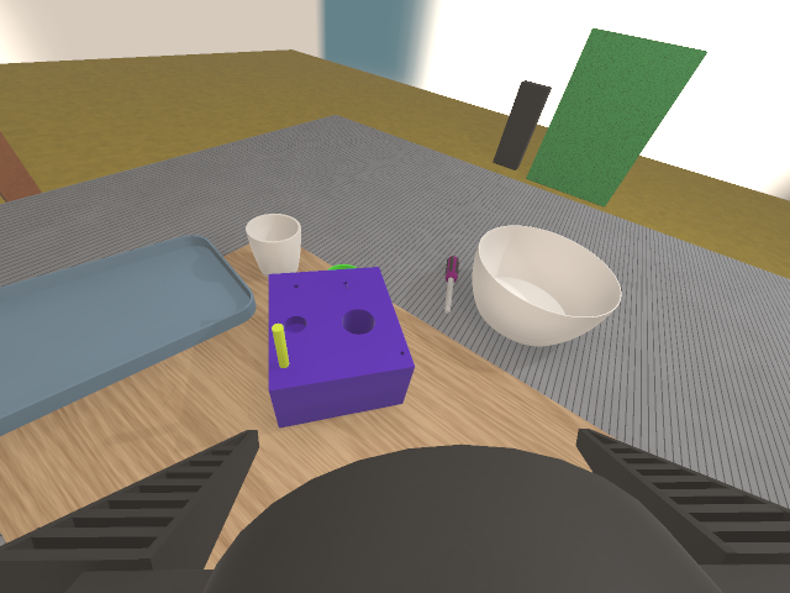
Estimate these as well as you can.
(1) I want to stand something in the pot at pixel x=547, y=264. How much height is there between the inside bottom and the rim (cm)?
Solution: ~8.9 centimetres
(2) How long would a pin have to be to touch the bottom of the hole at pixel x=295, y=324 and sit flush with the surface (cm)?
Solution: ~1.2 centimetres
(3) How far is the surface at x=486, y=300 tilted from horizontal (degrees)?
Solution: ~76 deg
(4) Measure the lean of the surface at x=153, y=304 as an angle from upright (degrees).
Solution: ~90 deg
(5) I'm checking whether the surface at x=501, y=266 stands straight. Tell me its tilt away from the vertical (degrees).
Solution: ~24 deg
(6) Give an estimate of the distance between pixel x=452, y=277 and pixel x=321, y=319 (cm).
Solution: ~25.5 centimetres
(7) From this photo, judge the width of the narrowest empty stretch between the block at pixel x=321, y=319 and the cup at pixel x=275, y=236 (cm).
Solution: ~6.8 centimetres
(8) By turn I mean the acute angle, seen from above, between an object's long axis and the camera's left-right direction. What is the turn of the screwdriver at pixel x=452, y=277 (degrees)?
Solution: ~78 deg
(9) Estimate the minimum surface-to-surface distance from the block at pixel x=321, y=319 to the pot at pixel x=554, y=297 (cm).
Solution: ~13.6 centimetres
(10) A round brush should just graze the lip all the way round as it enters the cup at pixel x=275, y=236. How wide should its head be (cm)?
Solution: ~6.6 centimetres
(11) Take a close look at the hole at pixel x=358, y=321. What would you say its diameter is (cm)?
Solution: ~3.6 centimetres
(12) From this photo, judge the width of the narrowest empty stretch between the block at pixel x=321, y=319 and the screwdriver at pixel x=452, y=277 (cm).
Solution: ~9.9 centimetres
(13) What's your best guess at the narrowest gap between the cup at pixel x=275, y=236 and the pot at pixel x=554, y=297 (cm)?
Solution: ~25.2 centimetres
